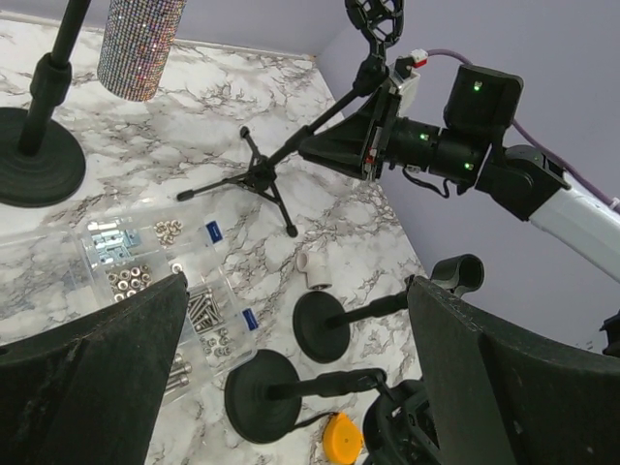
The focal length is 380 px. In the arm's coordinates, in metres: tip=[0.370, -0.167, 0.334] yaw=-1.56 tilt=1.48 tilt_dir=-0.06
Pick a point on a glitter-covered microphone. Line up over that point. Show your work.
Glitter-covered microphone: pixel (140, 28)
Where the gripper would land: (83, 397)
Error right in the image ~ -0.083 m (as if seen from straight overhead; perspective puts the point's pixel right of the landing spot)
Error up in the image ~ 0.164 m
Image right, in the arm's axes = (cos(yaw), sin(yaw)) = (cos(-1.56), sin(-1.56)) = (0.011, -1.000)
Image up, in the arm's axes = (-sin(yaw), cos(yaw)) = (1.000, 0.011)
Move = error right * image right + error up * image up = -0.083 * (0.011, -1.000) + 0.164 * (1.000, 0.011) = (0.163, 0.085) m
Target = tip + move = (0.370, -0.167) + (0.163, 0.085) = (0.533, -0.082) m
Length of the move = sqrt(0.163**2 + 0.085**2) = 0.184 m
Lined up before moving (within 0.02 m)? 0.184 >= 0.02, so no
